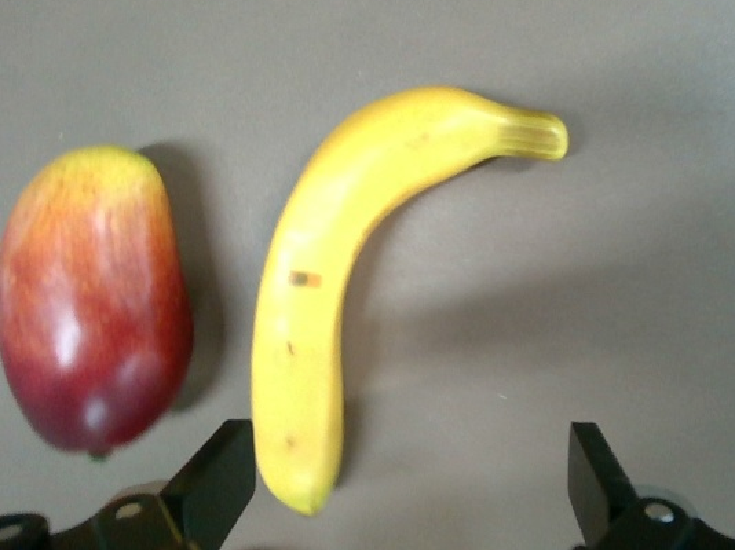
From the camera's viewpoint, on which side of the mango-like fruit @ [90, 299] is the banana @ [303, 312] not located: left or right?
left

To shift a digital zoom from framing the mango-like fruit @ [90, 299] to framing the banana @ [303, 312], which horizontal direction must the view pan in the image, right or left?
right

